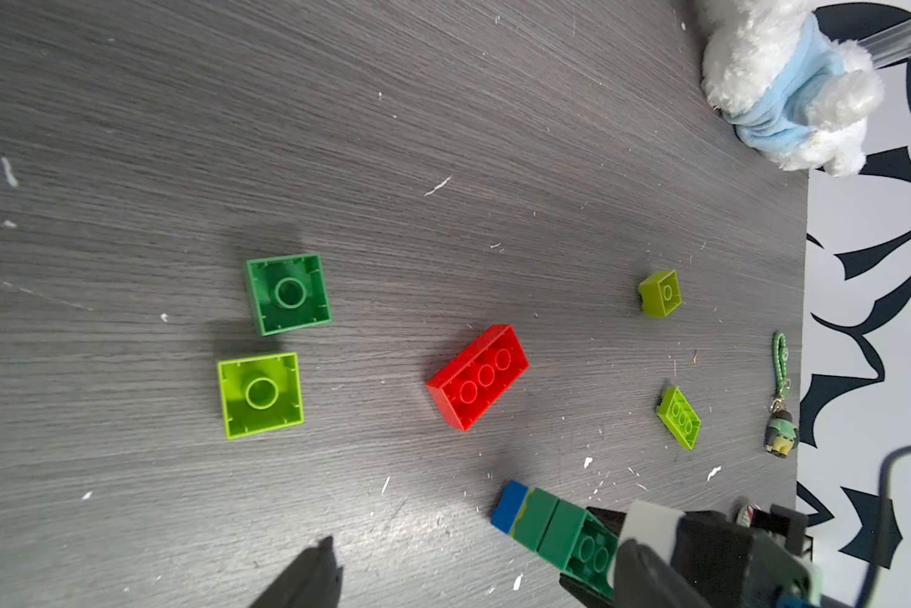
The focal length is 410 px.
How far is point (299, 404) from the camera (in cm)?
19.2
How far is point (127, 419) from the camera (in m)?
0.17
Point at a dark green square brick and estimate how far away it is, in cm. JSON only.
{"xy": [288, 293], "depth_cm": 19.2}
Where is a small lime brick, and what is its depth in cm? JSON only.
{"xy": [660, 293], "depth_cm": 36.7}
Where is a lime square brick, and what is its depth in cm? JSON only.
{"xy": [259, 394], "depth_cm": 18.5}
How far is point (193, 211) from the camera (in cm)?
18.5
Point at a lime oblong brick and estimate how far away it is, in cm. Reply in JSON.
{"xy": [678, 416], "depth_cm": 40.8}
